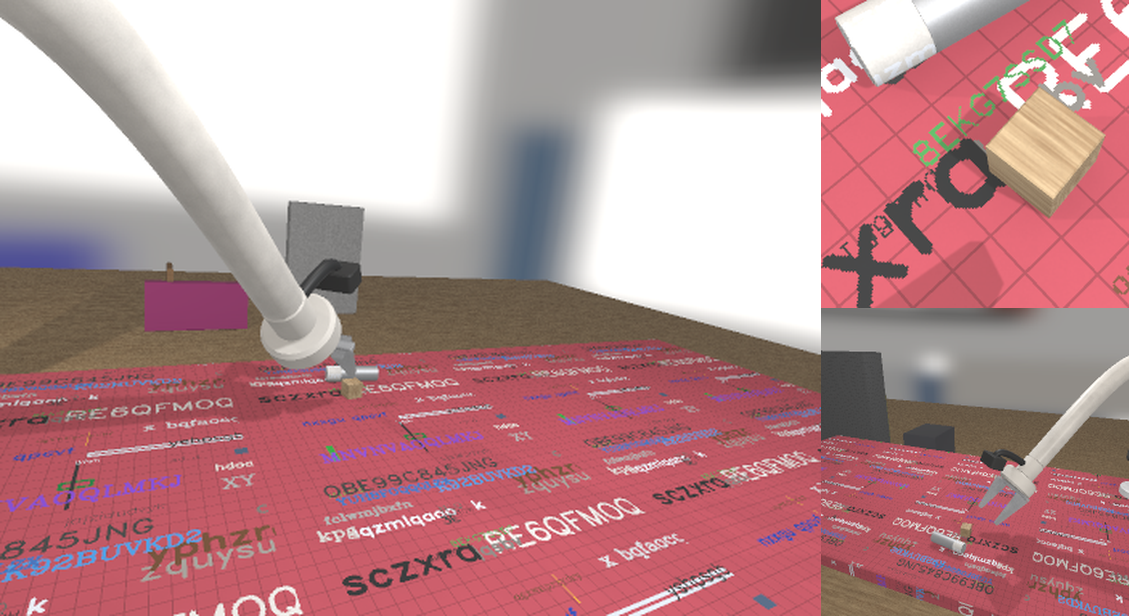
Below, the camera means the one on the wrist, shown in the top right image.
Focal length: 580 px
Q1. From where this photo was taken, how far away is the cube @ (x=1044, y=151) in meters? Use a full sentence.
A1. The distance from the camera to the cube @ (x=1044, y=151) is 0.133 meters.

Q2. What's the camera's distance to the point at (x=913, y=15) in meters? Use a full sentence.
A2. The camera's distance to the point at (x=913, y=15) comes out to 0.148 meters.

Q3. Need depth of the point at (x=1109, y=39) from the camera. (in meters) Use a full sentence.
A3. The estimated depth of the point at (x=1109, y=39) from the camera is 0.164 meters.

Q4. Depth reading at the point at (x=1059, y=124) in meters? Use a full sentence.
A4. In this image, the depth of the point at (x=1059, y=124) is roughly 0.135 meters.

